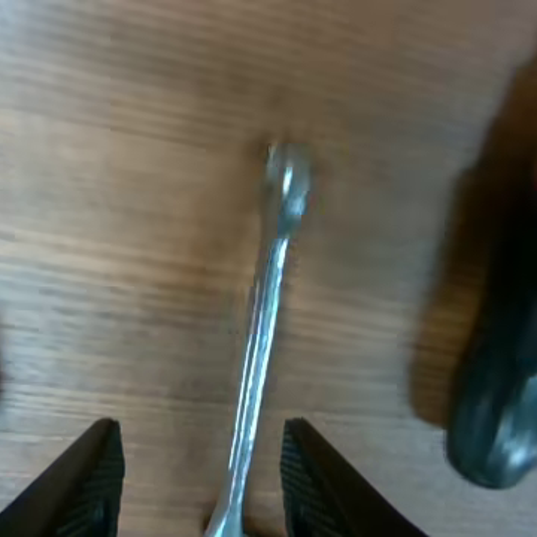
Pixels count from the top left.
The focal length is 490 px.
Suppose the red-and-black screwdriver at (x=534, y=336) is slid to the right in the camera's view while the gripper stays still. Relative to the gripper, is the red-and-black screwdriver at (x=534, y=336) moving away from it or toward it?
away from it
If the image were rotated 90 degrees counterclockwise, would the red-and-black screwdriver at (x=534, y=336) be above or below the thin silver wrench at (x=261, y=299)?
above
